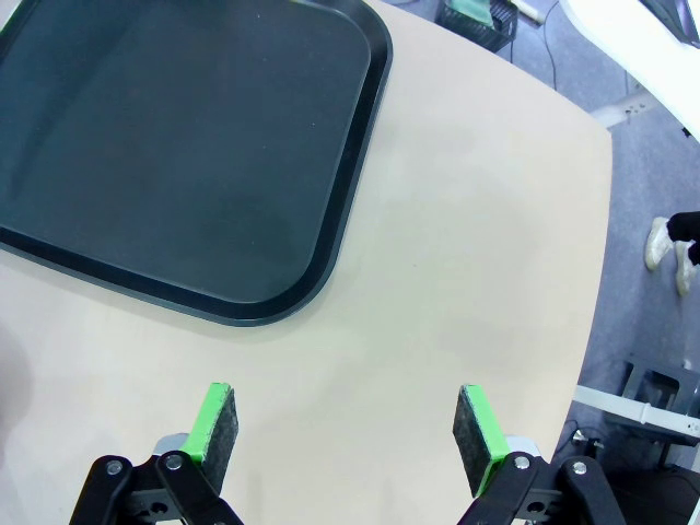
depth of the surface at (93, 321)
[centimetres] 22.7 centimetres
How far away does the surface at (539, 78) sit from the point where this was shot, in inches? 52.4 inches
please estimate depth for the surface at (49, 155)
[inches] 8.5 inches
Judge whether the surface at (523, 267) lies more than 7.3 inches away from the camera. yep
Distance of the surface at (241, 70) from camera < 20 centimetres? nope
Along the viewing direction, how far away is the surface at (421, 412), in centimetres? 28.1 centimetres
